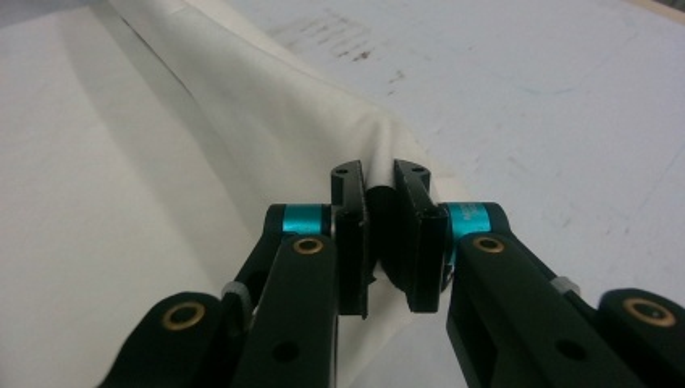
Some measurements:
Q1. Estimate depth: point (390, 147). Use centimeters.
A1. Approx. 12.8 centimeters

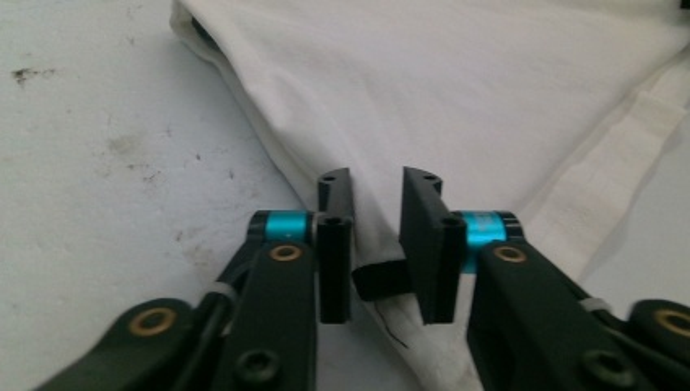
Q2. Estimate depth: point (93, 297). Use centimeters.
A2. Approx. 9.7 centimeters

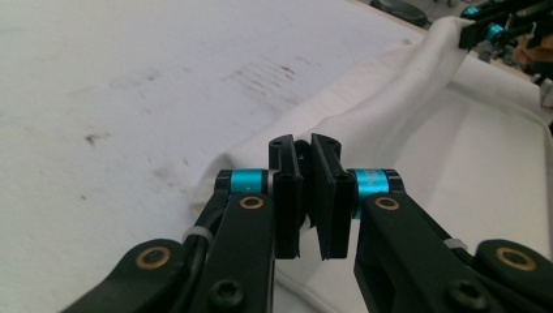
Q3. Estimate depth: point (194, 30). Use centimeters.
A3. Approx. 30.0 centimeters

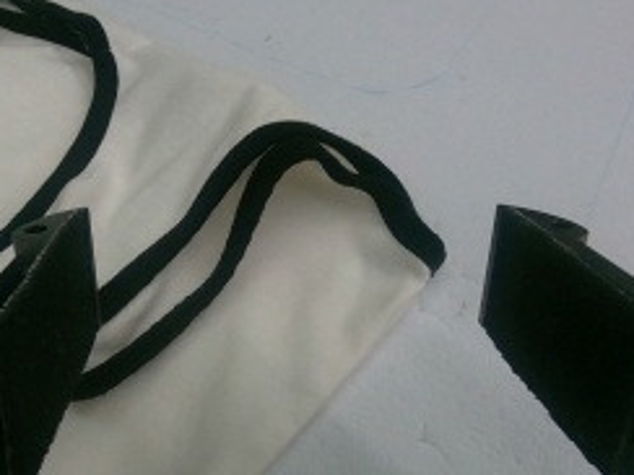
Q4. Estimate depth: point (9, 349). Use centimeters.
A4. Approx. 6.6 centimeters

